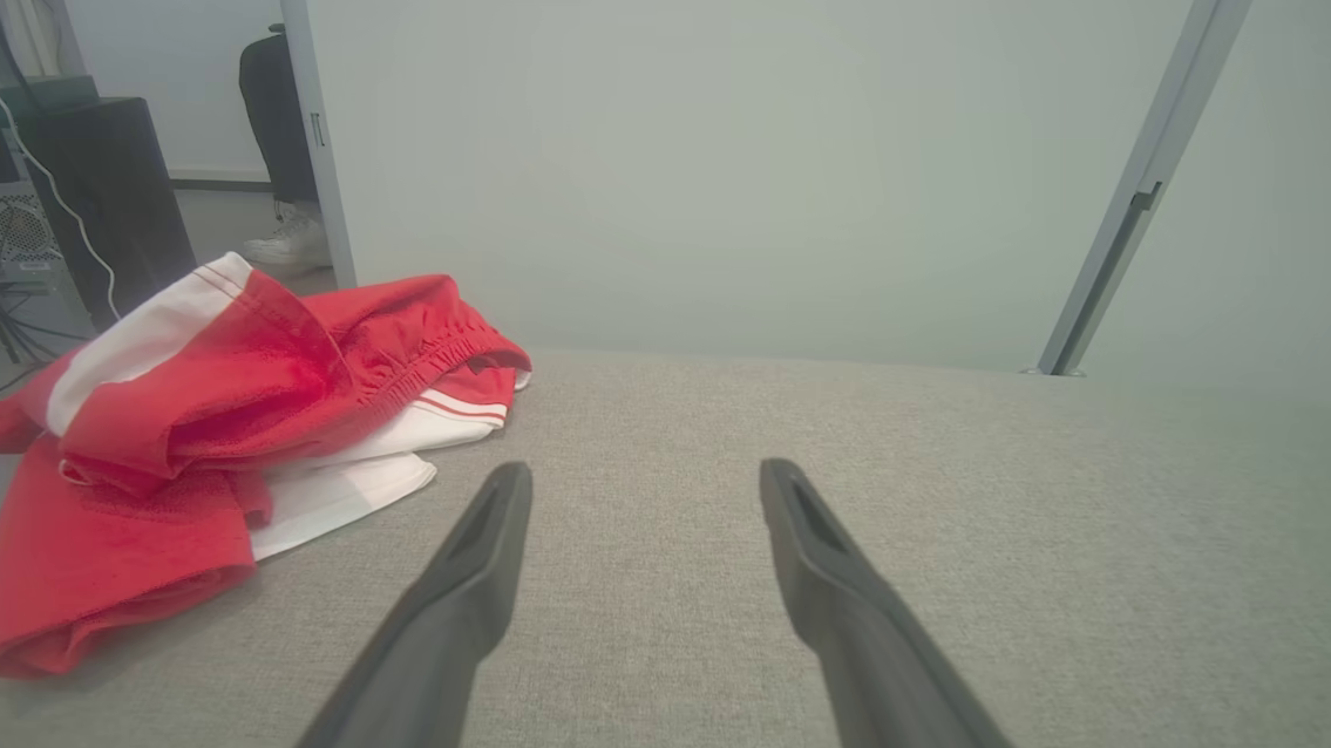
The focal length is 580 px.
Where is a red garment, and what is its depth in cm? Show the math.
Position in the image: (240, 379)
Endpoints: (129, 314), (260, 522)
Span in pixels = √((260 − 129)² + (522 − 314)²) = 246 px
Real span ≈ 10.0 cm
Depth = focal length × real span / span in pixels = 580 × 10.0 / 246 = 23.6 cm
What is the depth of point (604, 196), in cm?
69.5
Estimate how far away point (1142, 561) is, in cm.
29.2
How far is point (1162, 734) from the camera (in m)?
0.217
